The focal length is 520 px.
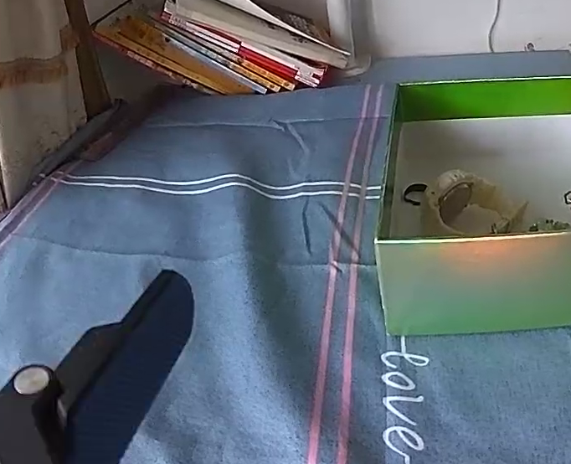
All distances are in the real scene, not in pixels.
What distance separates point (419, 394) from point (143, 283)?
0.213 m

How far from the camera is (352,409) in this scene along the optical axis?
0.847 ft

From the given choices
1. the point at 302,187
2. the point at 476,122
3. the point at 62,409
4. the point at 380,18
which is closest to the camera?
the point at 62,409

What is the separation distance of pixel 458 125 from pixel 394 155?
0.089 m

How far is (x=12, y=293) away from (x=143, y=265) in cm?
12.1

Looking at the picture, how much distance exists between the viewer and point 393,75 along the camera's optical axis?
0.621m

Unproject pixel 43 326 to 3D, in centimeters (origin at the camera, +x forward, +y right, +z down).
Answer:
(34.9, -18.1, 7.6)

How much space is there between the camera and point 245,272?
357mm

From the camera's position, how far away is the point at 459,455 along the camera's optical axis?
0.222 metres

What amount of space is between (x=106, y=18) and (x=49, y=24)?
0.489 ft

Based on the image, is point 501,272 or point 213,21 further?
point 213,21

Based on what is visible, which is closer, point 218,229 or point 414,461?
point 414,461

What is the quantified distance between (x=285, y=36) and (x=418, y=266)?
1.329ft

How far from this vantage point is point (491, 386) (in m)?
0.247

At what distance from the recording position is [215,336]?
319 mm

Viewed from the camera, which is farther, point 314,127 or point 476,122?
point 314,127

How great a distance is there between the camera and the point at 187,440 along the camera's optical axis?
10.20 inches

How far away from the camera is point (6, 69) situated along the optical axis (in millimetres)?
442

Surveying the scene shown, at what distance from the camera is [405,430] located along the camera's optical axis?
9.47 inches

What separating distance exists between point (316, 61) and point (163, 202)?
25.8 centimetres

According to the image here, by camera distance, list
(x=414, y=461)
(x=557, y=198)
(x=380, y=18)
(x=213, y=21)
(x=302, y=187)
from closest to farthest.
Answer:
(x=414, y=461) < (x=557, y=198) < (x=302, y=187) < (x=213, y=21) < (x=380, y=18)

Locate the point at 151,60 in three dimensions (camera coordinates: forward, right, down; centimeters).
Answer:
(60.6, -17.5, -20.4)

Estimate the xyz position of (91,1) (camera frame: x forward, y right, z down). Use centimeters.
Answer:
(58.4, -26.3, -27.6)
